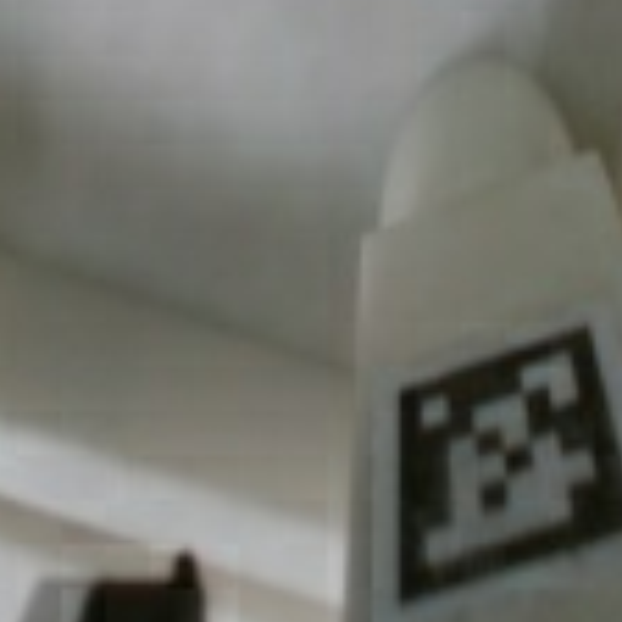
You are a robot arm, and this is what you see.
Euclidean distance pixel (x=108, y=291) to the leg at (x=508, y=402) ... 8.1 cm.
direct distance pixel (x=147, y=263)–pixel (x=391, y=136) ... 4.1 cm.
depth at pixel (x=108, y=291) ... 14.7 cm.
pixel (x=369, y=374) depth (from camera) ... 9.5 cm.
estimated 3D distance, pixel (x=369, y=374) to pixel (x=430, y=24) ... 4.9 cm.
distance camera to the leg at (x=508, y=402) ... 8.5 cm.
